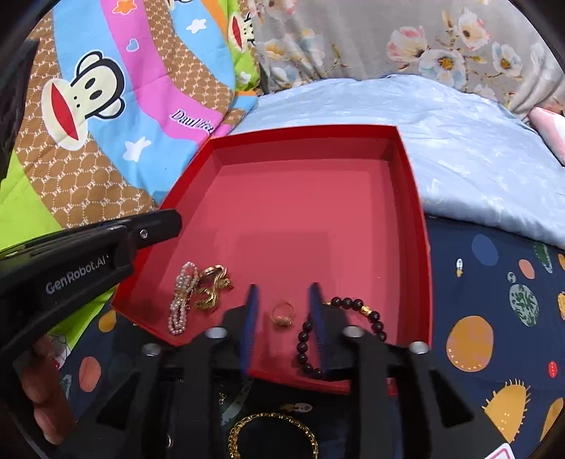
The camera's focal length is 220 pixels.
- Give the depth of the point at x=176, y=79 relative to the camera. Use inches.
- About 15.4 inches.
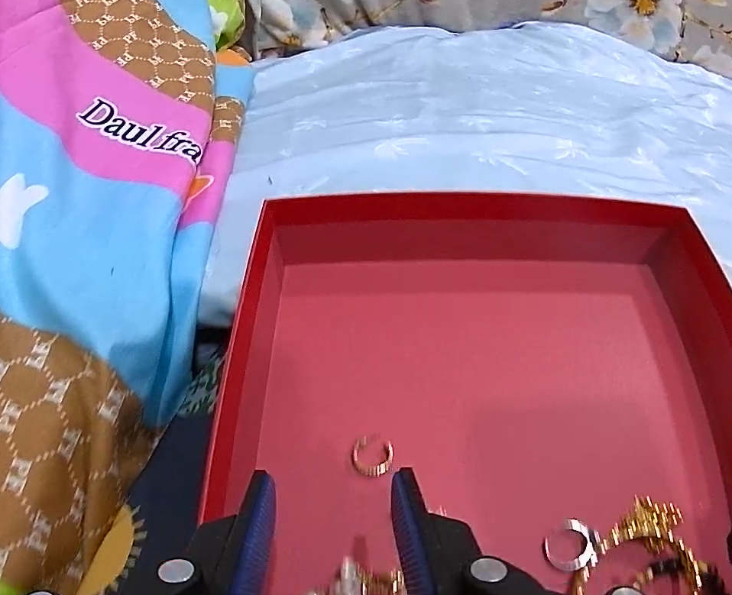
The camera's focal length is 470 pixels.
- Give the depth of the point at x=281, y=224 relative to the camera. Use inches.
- About 9.6 inches.
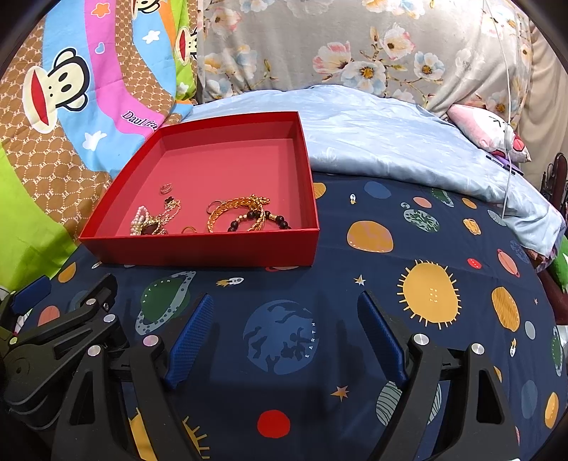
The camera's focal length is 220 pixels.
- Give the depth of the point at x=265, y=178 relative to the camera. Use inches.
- About 10.5 inches.
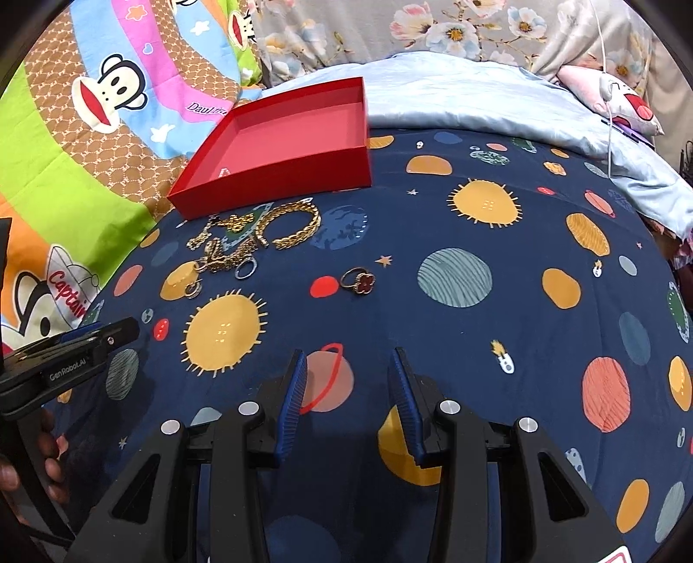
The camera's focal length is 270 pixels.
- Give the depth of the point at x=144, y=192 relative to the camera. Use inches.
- About 12.5 inches.
